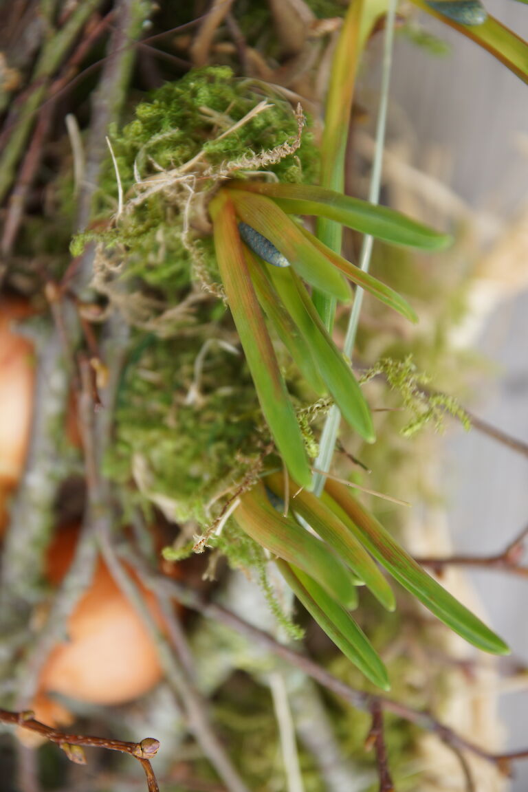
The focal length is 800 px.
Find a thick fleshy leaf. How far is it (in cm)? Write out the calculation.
Pixel: (256, 338)
Opposite edges: (214, 198), (309, 488)
Apparent span = √((309 - 214)² + (488 - 198)²) = 305 px
Real span ≈ 5.0 cm
Distance = focal length · real span / apparent span = 800 · 5.0 / 305 = 13.1 cm
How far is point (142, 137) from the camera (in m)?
0.150
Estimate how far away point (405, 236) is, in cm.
12.4
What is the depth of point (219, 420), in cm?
17.5
